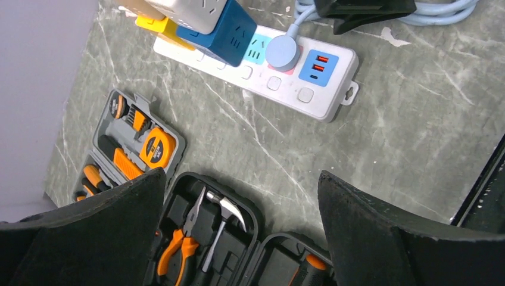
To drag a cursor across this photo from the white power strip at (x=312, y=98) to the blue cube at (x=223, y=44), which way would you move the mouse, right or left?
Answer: left
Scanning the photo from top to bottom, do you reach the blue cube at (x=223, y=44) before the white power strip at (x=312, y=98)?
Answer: yes
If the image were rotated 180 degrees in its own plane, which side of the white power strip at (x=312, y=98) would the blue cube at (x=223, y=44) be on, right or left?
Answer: right
